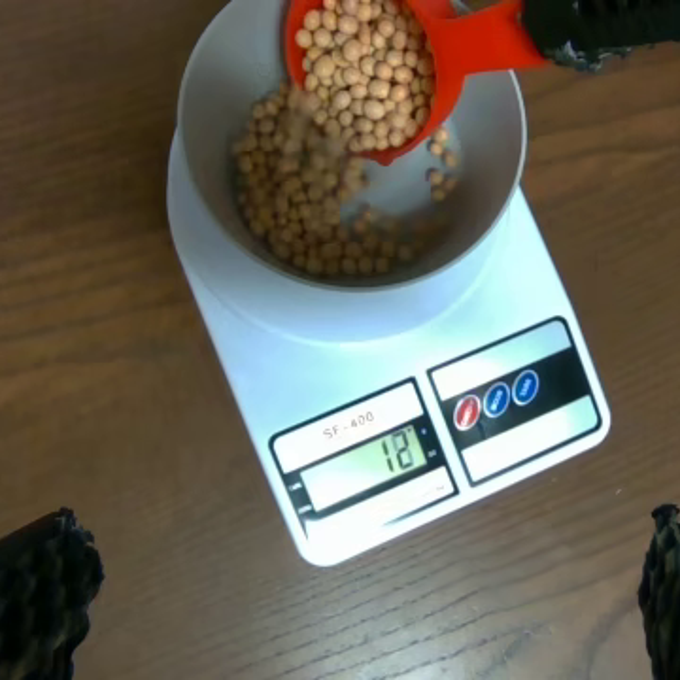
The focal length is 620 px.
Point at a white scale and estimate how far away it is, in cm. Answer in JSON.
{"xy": [418, 386], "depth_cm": 26.5}
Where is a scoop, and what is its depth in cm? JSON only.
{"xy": [480, 44], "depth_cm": 17.6}
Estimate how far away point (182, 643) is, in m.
0.263
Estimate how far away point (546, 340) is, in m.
0.273
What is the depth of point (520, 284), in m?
0.273
